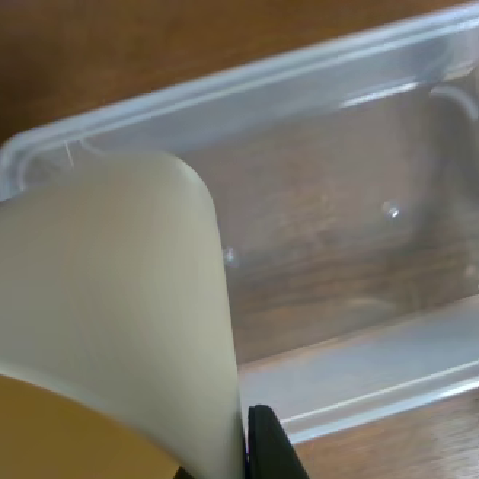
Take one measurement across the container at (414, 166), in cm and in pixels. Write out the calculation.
Physical size ≈ 18.9 cm
Edge pixels: (293, 53), (398, 410)
Apparent size = sqrt((398 - 293)^2 + (410 - 53)^2) = 372 px
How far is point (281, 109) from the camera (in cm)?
32.1
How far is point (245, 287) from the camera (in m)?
0.34
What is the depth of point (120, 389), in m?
0.07
